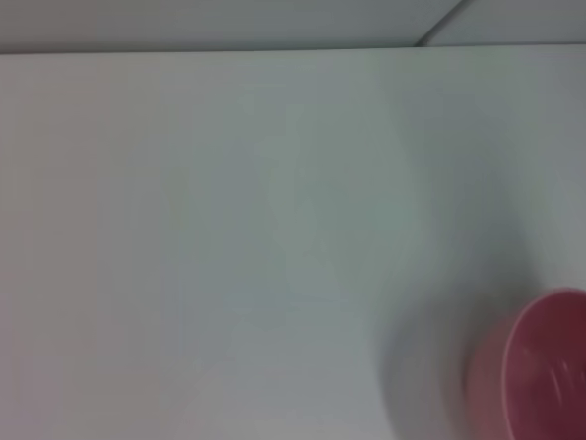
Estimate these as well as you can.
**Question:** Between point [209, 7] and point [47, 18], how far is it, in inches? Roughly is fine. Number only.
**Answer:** 4

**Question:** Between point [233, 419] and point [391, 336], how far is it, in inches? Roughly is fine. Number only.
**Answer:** 5

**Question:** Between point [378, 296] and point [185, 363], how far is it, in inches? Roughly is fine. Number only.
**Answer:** 5

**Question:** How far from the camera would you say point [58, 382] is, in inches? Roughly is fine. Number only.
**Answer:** 13

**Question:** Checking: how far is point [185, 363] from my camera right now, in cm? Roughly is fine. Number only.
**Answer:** 36

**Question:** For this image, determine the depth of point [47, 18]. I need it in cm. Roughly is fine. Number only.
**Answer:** 36

